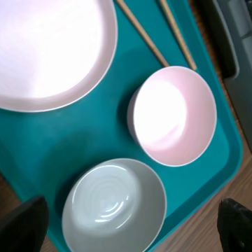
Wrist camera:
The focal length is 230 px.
Robot, is the plate @ <15, 49> under 10 inches from your finger tips?
yes
